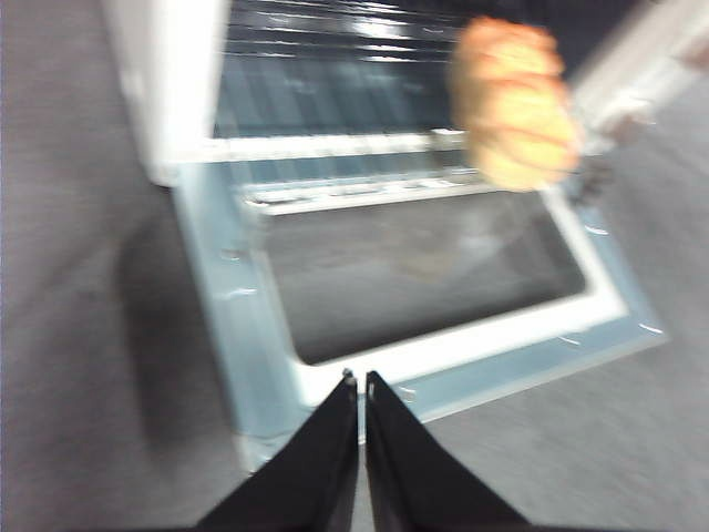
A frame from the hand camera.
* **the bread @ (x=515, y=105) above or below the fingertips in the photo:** above
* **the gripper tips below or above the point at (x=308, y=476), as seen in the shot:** above
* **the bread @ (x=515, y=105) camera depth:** 279 mm
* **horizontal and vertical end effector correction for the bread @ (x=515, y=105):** right by 85 mm, up by 57 mm
